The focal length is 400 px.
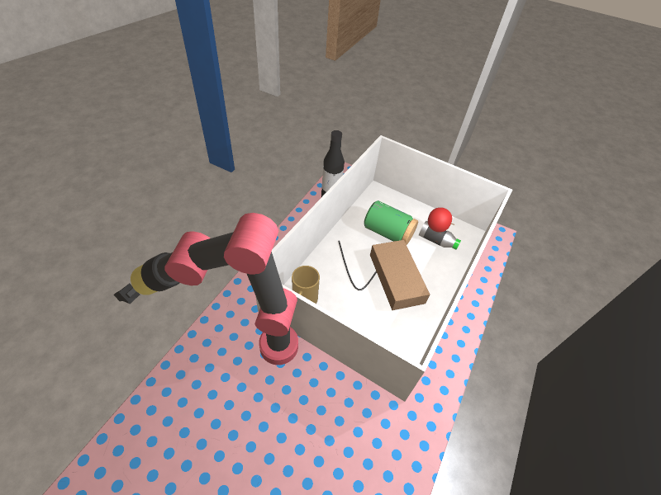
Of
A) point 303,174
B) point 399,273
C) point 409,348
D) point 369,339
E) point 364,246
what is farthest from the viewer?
point 303,174

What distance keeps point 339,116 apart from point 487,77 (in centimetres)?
104.0

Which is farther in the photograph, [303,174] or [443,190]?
[303,174]

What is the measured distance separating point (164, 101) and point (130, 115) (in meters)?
0.229

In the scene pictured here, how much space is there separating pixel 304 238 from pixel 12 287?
4.665 feet

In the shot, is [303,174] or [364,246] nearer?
[364,246]

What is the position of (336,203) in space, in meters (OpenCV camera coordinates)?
(0.017, -0.121, 1.093)

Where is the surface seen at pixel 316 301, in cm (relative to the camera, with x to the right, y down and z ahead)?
(-3.6, 13.4, 98.4)

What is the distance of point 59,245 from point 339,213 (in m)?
1.411

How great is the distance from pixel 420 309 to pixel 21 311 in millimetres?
1576

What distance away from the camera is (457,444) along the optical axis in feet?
4.549

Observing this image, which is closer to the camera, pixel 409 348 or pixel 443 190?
pixel 409 348

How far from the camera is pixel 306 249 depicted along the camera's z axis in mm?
1049

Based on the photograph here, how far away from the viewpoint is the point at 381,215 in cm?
109.5

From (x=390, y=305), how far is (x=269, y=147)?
161.8 cm

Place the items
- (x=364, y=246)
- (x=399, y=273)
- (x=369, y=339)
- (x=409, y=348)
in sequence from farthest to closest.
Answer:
(x=364, y=246), (x=399, y=273), (x=409, y=348), (x=369, y=339)

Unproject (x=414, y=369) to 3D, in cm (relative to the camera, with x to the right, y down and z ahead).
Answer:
(15.7, 22.8, 74.4)

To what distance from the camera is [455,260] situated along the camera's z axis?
111.6cm

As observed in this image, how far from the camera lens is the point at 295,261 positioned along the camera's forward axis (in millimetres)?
1022

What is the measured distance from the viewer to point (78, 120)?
2.380m

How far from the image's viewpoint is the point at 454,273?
3.564ft

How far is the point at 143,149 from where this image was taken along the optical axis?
2.255 m

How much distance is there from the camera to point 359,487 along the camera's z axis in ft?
2.475
